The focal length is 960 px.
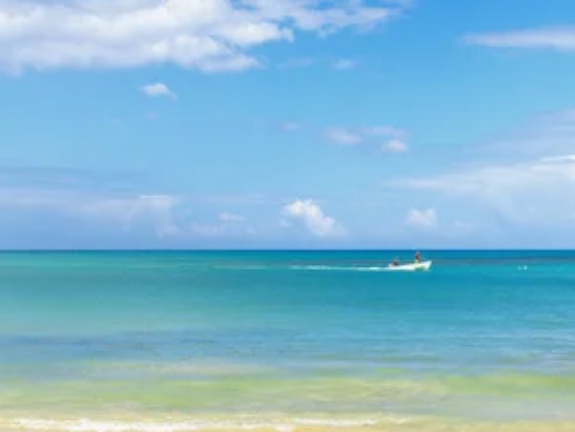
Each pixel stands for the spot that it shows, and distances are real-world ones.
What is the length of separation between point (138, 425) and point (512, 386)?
8750 mm

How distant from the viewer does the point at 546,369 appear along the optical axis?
23.4m

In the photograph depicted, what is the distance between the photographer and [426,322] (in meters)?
38.3

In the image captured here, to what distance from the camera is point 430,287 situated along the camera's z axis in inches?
2787

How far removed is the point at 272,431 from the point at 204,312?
94.3 ft

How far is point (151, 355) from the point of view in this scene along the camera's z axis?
87.0 feet

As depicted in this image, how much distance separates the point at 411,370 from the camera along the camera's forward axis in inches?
914

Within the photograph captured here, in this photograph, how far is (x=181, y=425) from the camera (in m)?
15.9

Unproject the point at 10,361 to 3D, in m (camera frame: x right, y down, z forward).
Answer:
(-7.24, 3.81, 25.02)

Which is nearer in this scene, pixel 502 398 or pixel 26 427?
pixel 26 427

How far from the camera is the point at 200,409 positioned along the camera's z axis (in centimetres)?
1752

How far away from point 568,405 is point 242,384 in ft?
22.6

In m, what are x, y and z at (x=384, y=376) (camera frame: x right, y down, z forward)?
(2.25, 3.74, 22.15)

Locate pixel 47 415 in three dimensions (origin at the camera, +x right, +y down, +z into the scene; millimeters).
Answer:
(-4231, 3519, 16807)

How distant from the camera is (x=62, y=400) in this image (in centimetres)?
1863

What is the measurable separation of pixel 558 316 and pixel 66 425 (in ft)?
98.7

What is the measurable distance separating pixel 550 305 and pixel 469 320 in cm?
1238

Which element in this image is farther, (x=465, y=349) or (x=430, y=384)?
(x=465, y=349)

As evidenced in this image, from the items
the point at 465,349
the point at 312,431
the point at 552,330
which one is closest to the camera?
the point at 312,431

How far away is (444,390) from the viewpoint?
20016 mm

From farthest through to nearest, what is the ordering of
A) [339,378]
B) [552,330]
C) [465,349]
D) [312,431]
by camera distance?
[552,330] → [465,349] → [339,378] → [312,431]

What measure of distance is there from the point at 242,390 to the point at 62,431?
5.46 meters

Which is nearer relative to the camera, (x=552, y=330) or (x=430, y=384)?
(x=430, y=384)
